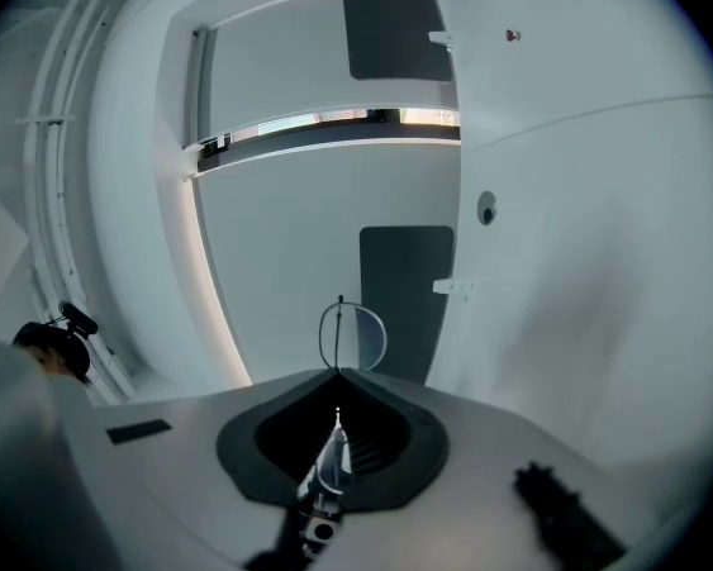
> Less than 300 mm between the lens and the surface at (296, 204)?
no
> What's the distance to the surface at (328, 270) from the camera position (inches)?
about 27.6 in
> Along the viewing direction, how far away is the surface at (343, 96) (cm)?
about 49.4 cm
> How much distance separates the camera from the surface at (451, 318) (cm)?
about 51.1 cm
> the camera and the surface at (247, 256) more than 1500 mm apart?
no
